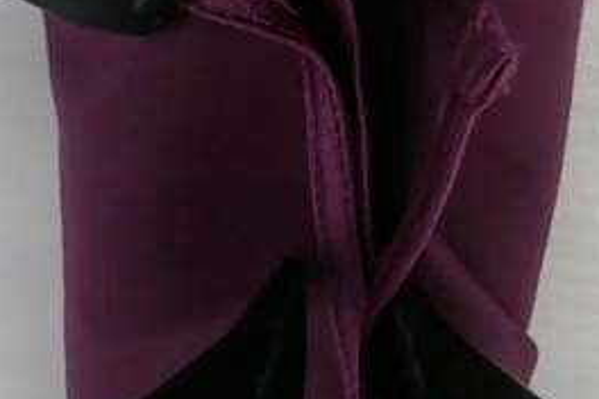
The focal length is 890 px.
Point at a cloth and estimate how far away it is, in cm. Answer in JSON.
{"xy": [348, 112], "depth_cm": 13.1}
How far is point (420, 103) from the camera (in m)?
0.132
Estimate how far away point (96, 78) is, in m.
0.144
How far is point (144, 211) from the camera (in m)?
0.149
